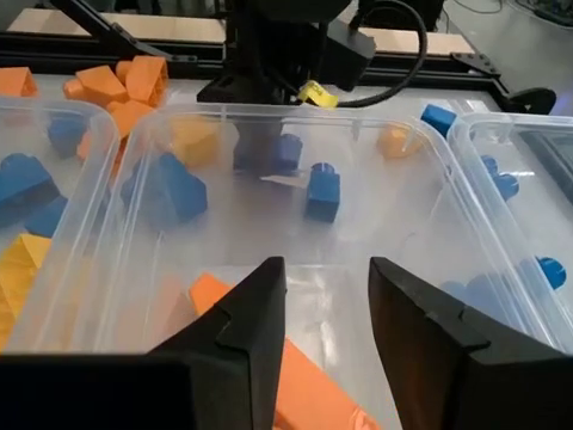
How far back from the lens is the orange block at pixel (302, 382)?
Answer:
25 centimeters
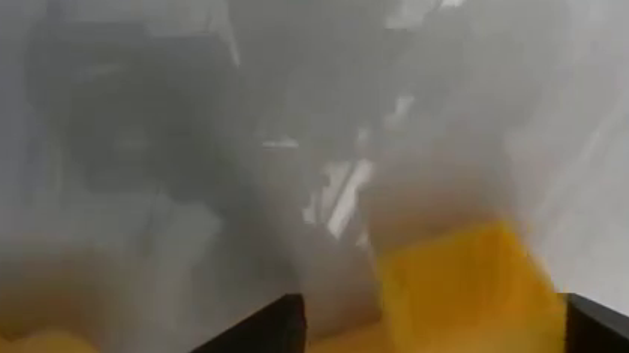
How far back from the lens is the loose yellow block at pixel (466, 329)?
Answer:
9 centimeters
